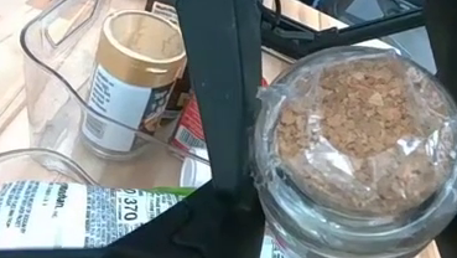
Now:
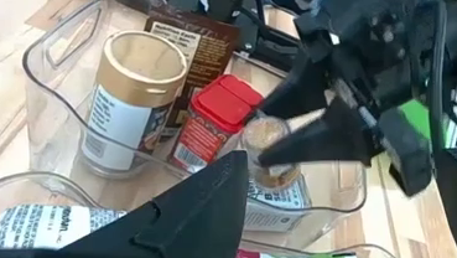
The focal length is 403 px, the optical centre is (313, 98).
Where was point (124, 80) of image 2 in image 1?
[123, 58]
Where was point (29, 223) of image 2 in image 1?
[24, 199]
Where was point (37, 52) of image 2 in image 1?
[35, 30]
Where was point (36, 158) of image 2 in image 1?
[36, 138]
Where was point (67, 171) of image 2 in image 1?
[68, 152]
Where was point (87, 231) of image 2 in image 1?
[84, 208]
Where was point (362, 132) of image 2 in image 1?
moved
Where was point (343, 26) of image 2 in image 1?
moved
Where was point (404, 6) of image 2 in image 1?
moved
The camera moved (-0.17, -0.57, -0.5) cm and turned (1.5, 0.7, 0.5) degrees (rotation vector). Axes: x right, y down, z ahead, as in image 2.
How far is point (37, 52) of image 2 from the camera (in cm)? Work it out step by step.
In image 1: (35, 30)
Lens distortion: small
Corrected for the turn = (35, 30) rotated by (-1.5, -0.7, -0.5) degrees = (28, 43)
Disparity in x = 28 - 37 = -9 px, too small to triangulate
Depth ≈ 25.9 cm
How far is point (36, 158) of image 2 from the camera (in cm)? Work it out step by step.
In image 1: (36, 138)
Lens distortion: small
Corrected for the turn = (36, 138) rotated by (-1.5, -0.7, -0.5) degrees = (28, 152)
Disparity in x = 28 - 36 = -8 px, too small to triangulate
Depth ≈ 30.1 cm
